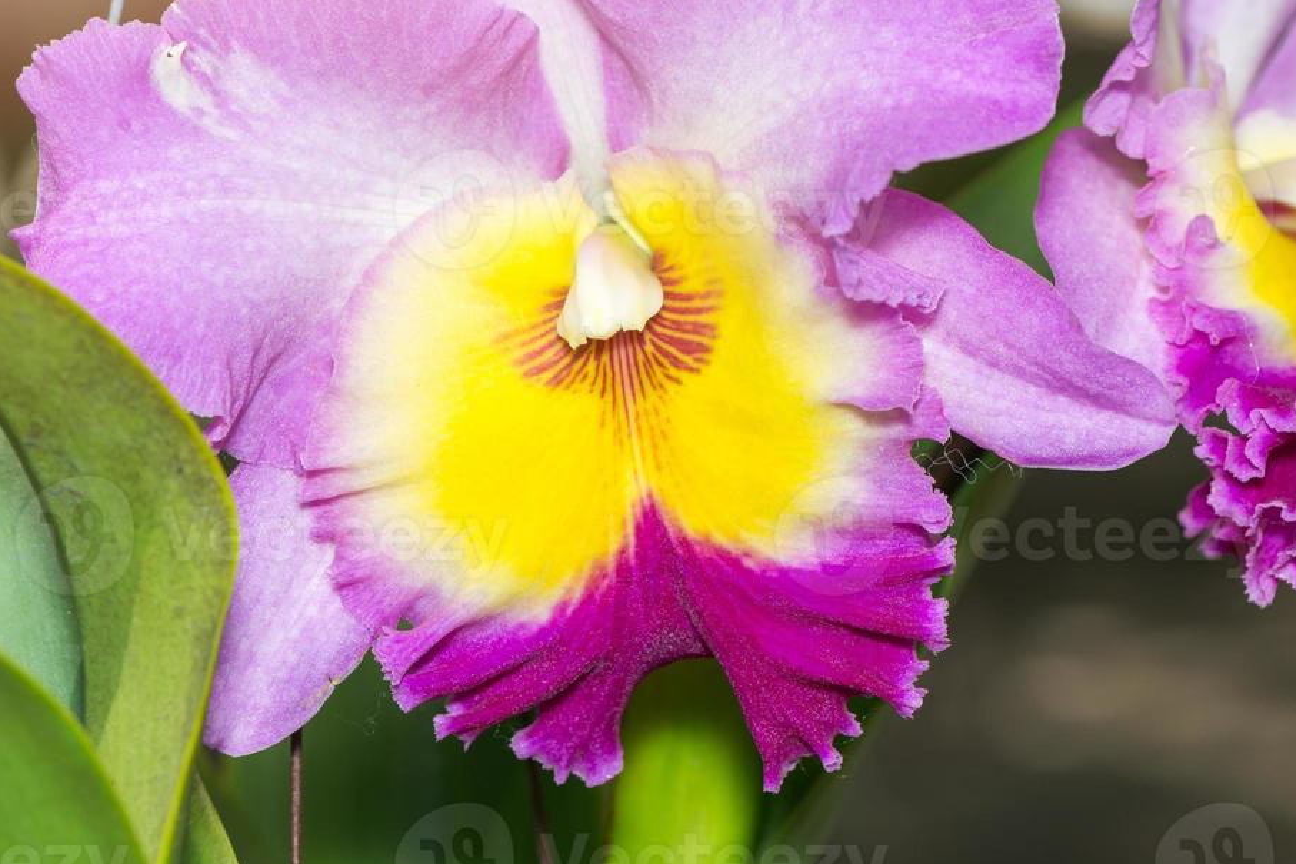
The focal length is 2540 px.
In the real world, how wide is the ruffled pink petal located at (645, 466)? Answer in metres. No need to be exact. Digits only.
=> 0.08
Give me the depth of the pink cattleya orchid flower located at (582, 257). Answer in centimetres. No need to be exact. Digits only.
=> 32
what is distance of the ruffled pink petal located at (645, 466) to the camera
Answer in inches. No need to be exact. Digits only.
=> 13
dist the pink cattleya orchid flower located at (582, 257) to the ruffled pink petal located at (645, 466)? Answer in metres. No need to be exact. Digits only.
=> 0.03
